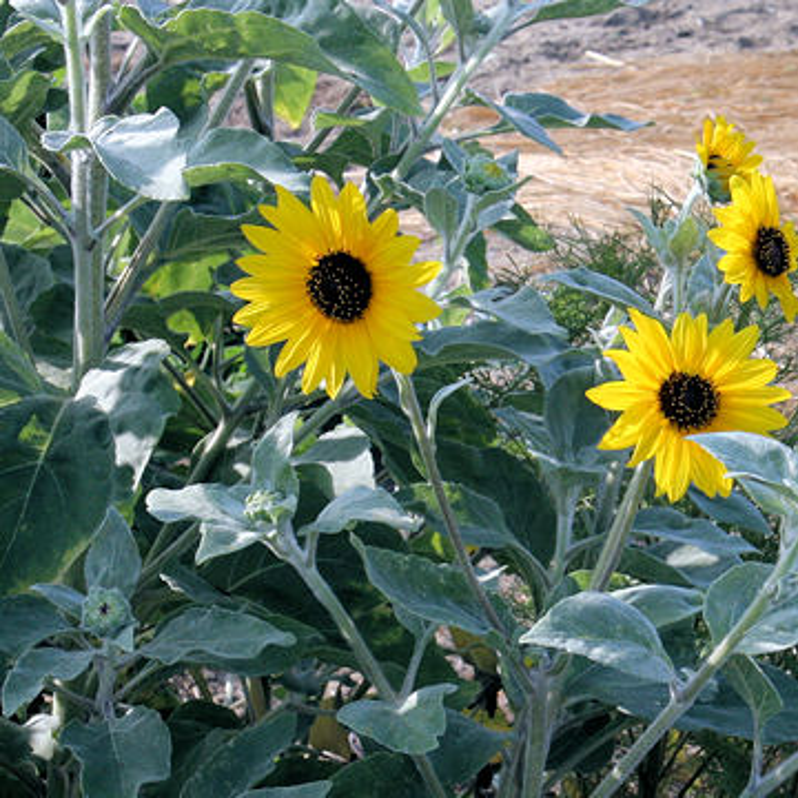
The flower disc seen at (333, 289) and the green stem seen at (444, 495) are 11.0 cm apart.
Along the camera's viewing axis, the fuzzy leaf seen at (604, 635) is 81.3 cm out.
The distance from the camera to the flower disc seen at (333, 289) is 81.3 cm.
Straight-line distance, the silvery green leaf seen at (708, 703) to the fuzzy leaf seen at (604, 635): 18.9 cm.
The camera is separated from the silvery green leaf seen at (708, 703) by 98.6 cm.
